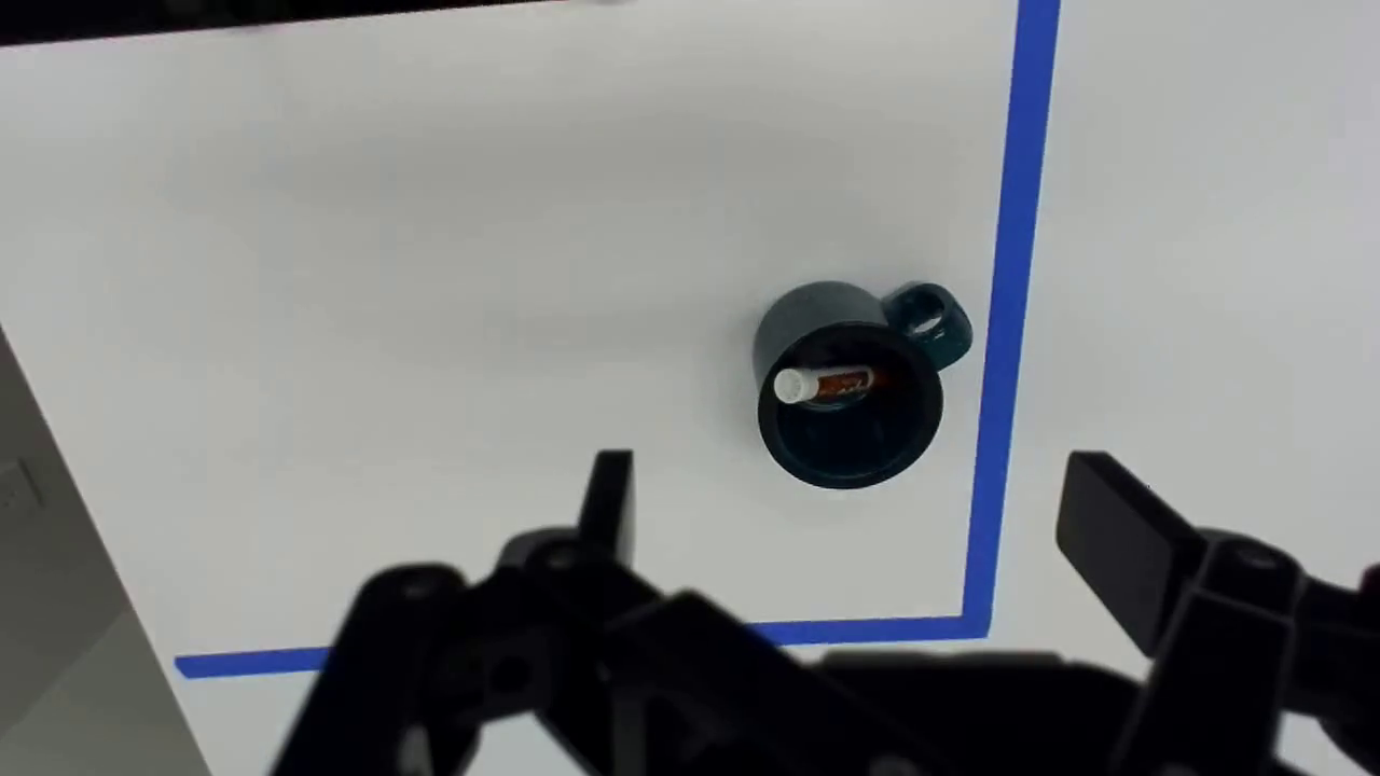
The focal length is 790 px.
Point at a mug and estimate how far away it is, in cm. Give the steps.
Pixel: (869, 346)
Edges: (860, 488), (863, 289)
Span in pixels = sqrt((863 - 860)^2 + (488 - 289)^2) = 199 px
True span ≈ 11.9 cm
Depth = focal length * true span / span in pixels = 790 * 11.9 / 199 = 47.2 cm
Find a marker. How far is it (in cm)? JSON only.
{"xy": [841, 380], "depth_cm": 45.0}
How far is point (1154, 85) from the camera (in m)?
0.462
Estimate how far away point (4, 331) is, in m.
0.512
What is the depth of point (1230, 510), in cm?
58.6
